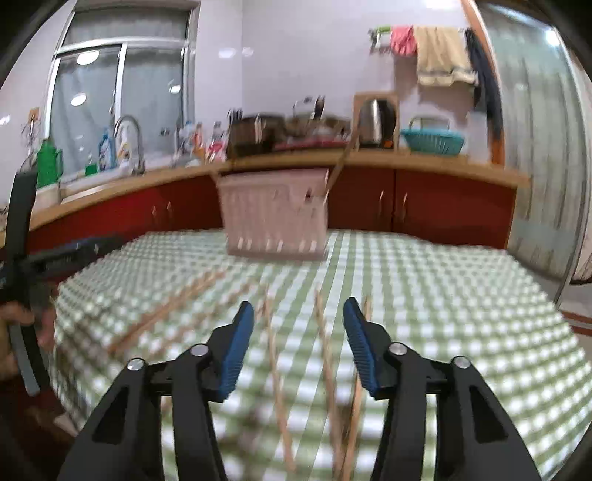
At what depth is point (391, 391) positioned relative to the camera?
62 millimetres

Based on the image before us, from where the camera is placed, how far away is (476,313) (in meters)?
0.217

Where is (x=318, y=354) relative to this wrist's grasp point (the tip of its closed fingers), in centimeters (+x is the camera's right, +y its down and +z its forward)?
(1.8, 6.5, 7.5)

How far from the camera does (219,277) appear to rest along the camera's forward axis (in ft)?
1.160

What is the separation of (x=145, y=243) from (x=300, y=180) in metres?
0.481

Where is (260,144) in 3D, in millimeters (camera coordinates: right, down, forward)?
(-185, -519, 1024)

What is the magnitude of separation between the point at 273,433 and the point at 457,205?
634 mm

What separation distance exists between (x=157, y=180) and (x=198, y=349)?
2.751 ft

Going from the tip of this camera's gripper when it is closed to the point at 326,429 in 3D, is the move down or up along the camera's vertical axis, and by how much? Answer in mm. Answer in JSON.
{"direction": "down", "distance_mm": 96}

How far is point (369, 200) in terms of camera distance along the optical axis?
65.6 centimetres

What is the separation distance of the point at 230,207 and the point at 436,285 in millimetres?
355

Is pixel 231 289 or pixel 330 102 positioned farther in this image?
pixel 330 102

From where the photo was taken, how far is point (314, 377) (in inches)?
6.97

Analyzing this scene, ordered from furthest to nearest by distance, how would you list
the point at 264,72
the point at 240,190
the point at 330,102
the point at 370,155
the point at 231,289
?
the point at 264,72 → the point at 330,102 → the point at 370,155 → the point at 240,190 → the point at 231,289

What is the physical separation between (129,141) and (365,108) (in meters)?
1.322

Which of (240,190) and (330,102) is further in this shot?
(330,102)

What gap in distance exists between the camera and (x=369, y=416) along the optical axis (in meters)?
0.133

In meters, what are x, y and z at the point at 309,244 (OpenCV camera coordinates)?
(0.019, -0.008, 0.365)

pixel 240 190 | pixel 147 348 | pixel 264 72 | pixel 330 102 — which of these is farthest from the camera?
pixel 264 72

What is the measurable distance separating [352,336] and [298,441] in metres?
0.103

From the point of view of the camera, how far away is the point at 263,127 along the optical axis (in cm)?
100.8

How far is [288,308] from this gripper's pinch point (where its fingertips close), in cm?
15.0

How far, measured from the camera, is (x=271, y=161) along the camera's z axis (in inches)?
32.52

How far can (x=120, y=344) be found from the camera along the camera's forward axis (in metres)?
0.198

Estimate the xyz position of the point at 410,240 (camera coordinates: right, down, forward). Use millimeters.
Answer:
(246, -20, 455)

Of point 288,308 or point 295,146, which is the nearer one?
point 288,308

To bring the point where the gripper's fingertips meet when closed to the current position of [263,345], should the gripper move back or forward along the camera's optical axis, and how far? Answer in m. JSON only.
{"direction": "forward", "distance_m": 0.089}
